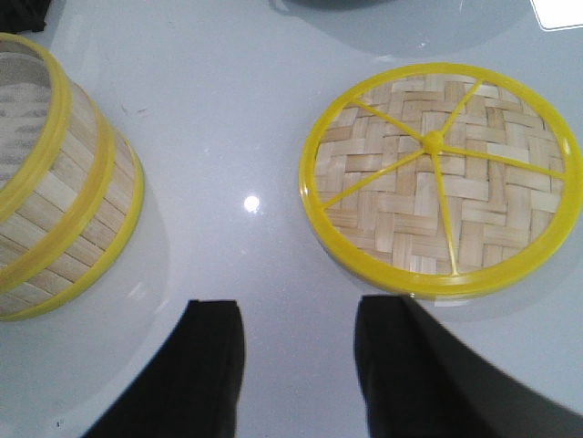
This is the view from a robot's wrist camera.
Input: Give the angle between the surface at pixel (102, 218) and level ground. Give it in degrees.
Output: 89
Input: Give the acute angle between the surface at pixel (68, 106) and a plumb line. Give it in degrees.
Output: 0
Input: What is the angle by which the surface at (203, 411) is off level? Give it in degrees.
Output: 46
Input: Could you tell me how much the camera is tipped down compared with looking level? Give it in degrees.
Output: 62
